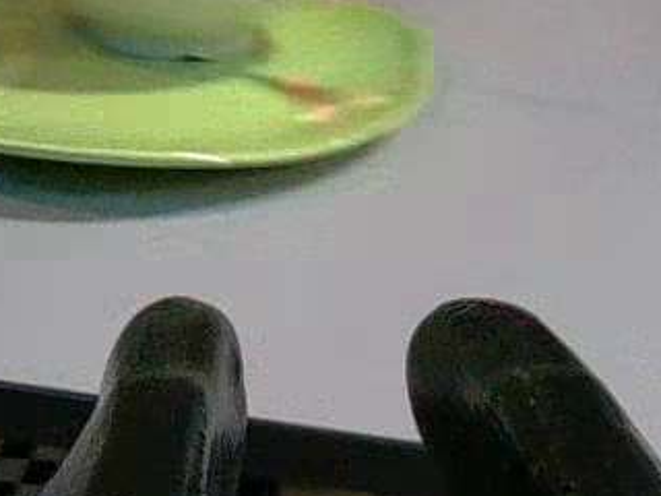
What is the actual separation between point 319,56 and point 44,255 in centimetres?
18.0

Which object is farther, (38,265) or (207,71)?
(207,71)

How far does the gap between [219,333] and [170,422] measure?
0.024 m

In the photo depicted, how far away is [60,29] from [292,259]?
0.600ft

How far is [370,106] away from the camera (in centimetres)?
32.6

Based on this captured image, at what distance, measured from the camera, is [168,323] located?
9.4 centimetres

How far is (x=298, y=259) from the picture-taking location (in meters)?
0.248

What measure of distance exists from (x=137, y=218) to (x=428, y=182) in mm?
107

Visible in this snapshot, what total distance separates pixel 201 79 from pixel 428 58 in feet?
0.327

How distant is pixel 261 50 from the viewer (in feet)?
1.203

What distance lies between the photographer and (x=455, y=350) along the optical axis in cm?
9.1

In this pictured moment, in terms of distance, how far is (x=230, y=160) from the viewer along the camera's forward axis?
257 mm

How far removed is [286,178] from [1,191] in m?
0.094

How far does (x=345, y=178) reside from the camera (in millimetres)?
294

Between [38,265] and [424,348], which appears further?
[38,265]

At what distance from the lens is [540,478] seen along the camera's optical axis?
6.9 cm

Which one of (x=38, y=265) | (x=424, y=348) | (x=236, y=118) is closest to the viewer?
(x=424, y=348)

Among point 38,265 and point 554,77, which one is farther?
point 554,77

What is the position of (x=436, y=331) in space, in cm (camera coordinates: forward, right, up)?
(9.8, 1.2, -1.0)

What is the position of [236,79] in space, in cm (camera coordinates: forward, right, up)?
(34.1, -3.9, 6.8)

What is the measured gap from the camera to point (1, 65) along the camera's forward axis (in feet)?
1.038

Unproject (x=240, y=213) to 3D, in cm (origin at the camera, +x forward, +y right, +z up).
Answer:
(26.4, -2.9, 1.1)

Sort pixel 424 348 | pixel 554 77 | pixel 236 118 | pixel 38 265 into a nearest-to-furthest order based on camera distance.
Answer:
pixel 424 348 < pixel 38 265 < pixel 236 118 < pixel 554 77
